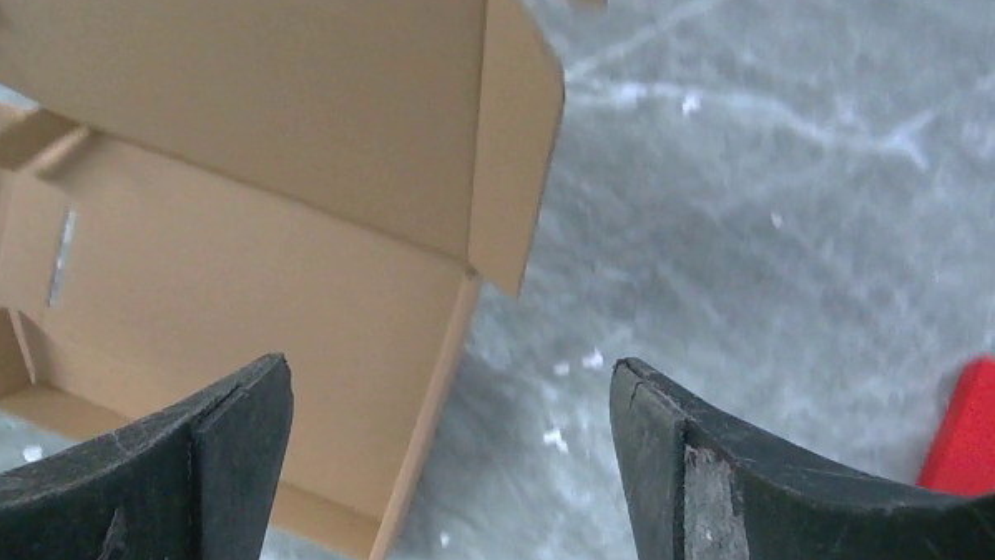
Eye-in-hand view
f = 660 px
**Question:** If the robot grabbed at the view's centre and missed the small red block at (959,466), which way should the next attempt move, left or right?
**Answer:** right

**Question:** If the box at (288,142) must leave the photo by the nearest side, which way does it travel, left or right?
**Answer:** left

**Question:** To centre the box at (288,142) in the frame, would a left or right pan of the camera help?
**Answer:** left

